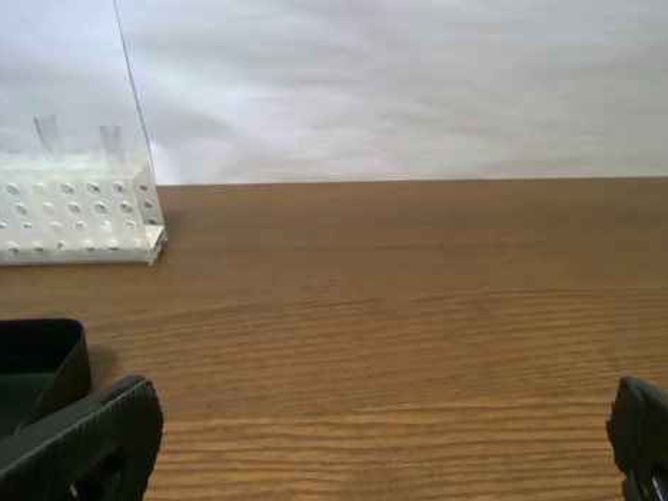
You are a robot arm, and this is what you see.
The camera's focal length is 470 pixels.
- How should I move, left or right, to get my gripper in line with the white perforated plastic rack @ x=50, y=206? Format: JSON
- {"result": "left"}
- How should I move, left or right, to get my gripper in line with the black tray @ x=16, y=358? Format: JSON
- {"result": "left"}
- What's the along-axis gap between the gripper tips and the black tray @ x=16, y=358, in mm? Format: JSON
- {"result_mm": 143}
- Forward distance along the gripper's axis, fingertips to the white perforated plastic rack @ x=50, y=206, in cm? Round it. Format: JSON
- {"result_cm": 28}
